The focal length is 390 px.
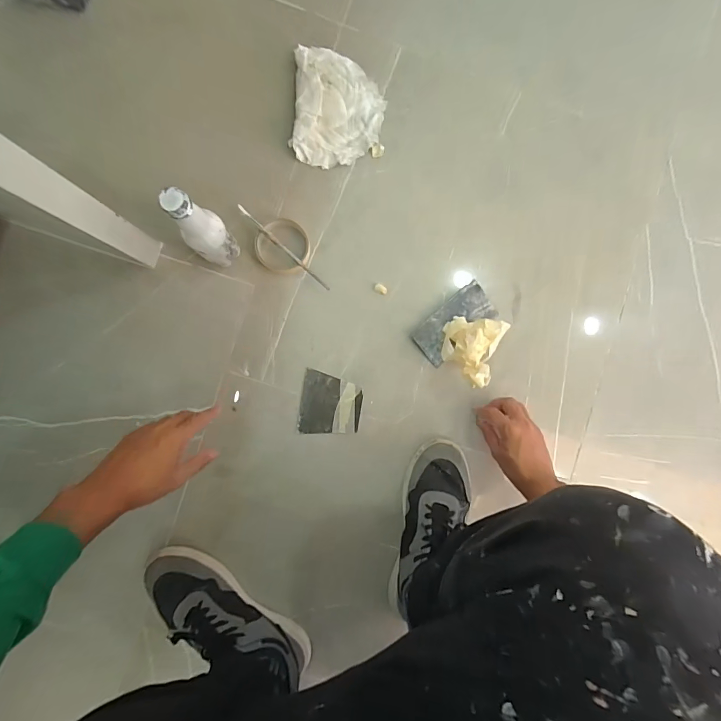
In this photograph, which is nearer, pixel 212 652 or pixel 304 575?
pixel 212 652

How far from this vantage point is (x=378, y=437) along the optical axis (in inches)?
25.24

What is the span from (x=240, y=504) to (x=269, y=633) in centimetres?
18.2

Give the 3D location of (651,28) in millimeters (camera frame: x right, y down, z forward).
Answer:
(501, -572, 667)

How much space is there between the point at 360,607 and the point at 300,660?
0.368ft

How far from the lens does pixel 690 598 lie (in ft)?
0.642

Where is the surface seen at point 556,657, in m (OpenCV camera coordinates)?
(0.108, 0.163, 0.213)

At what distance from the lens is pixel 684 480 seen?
25.50 inches

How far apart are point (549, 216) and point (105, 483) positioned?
73.8 cm

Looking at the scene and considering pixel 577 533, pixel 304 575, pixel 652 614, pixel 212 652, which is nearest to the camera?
pixel 652 614

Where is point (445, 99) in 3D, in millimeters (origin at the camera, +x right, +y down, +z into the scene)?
(140, -429, 638)

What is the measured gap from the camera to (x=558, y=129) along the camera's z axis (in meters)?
0.656

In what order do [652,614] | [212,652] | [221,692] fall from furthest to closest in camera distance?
[212,652]
[221,692]
[652,614]

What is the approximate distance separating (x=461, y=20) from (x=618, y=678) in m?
0.859

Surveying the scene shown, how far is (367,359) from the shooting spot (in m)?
0.636

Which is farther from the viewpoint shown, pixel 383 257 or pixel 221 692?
pixel 383 257

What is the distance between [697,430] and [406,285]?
21.60 inches

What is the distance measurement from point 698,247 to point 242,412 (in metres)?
0.821

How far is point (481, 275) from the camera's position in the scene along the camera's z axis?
2.129 feet

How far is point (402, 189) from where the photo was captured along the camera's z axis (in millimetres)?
642

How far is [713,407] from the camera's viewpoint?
66.2cm

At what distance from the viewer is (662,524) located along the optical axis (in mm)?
228
